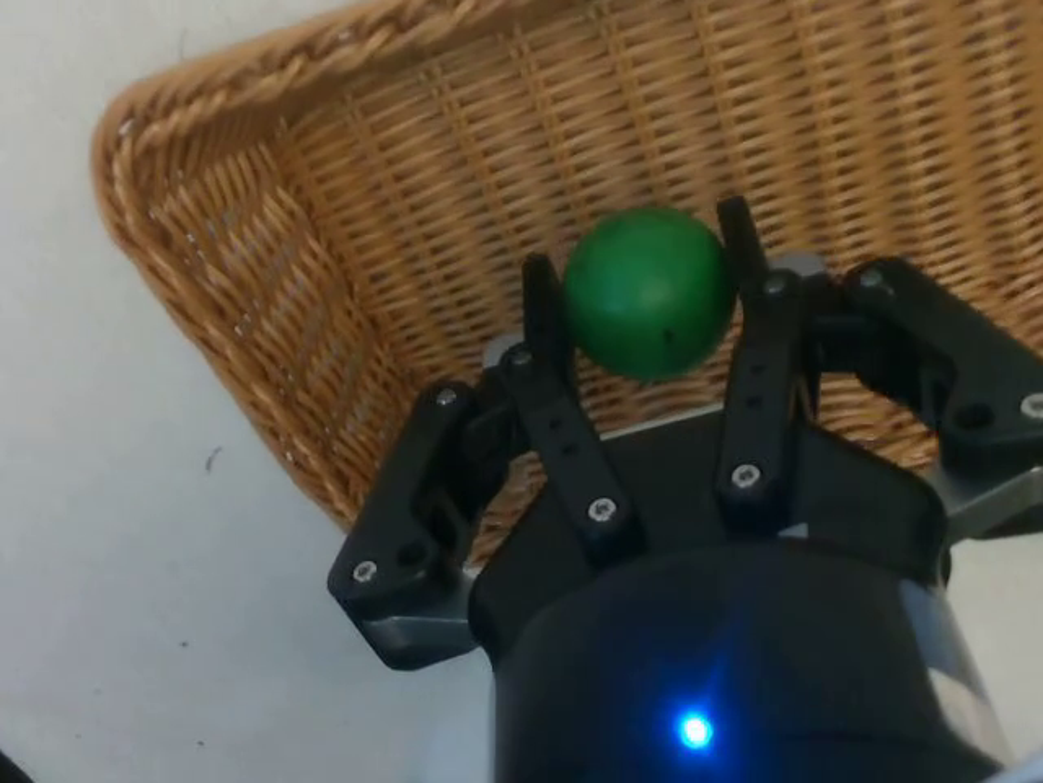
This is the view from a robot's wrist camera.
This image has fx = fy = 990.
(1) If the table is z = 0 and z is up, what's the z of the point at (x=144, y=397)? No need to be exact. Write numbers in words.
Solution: zero inches
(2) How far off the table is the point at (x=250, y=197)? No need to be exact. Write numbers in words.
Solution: one inch
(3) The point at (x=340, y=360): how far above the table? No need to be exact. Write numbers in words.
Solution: one inch
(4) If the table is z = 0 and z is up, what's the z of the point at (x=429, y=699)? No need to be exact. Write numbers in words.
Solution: zero inches
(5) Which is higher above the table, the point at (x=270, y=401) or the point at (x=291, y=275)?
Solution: the point at (x=270, y=401)
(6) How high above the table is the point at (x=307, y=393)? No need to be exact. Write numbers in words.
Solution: two inches
